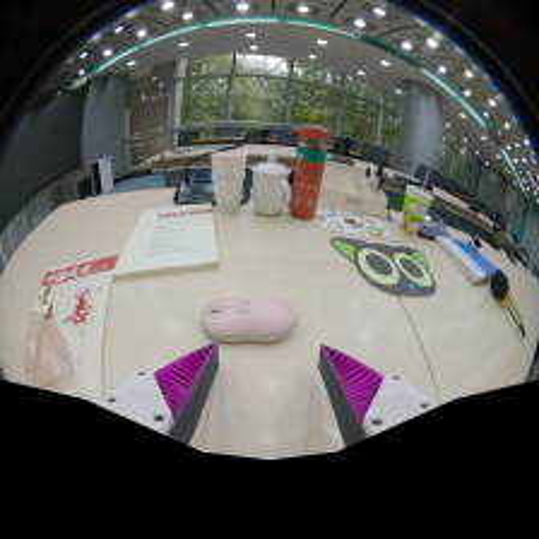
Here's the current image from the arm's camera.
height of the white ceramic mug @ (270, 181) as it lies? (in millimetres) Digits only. 114
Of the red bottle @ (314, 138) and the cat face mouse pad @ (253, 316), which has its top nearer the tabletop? cat face mouse pad
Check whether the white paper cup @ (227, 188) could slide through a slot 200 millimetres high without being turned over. yes
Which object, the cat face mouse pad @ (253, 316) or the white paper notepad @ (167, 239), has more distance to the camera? white paper notepad
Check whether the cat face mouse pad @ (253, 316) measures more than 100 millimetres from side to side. no
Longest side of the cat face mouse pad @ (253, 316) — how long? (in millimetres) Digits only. 104
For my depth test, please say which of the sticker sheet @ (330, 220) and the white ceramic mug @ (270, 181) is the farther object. sticker sheet
